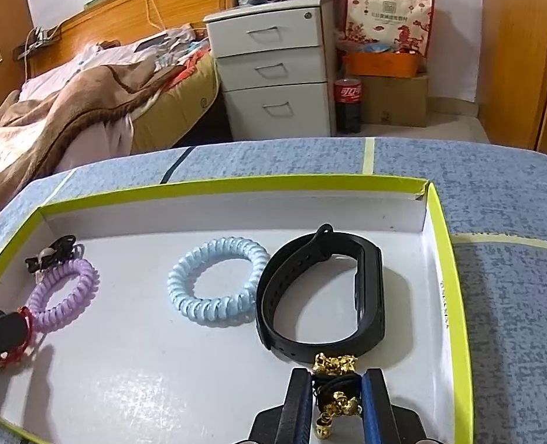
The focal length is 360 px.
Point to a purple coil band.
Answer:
[62, 292]

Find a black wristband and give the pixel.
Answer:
(322,295)

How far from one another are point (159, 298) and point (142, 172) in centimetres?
15.9

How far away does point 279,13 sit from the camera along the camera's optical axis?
1.03 metres

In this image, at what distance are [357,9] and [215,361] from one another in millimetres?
1447

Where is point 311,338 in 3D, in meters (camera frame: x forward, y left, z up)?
(0.142, -0.015, -0.048)

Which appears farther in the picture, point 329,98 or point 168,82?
point 329,98

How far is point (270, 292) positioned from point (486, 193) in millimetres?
149

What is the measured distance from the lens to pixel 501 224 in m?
0.17

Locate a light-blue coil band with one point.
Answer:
(215, 281)

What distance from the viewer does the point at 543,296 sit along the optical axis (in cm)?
13.2

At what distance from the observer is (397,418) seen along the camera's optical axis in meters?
0.08

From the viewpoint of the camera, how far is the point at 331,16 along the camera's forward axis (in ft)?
3.79

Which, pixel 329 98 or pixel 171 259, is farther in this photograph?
pixel 329 98

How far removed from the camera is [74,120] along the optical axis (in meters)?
0.69

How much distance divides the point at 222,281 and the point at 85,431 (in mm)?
100

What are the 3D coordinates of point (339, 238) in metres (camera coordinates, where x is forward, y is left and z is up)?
(0.163, -0.030, -0.007)

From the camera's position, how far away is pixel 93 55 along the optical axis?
1486mm

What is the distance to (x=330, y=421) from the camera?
106 mm

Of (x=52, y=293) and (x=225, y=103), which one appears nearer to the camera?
(x=52, y=293)
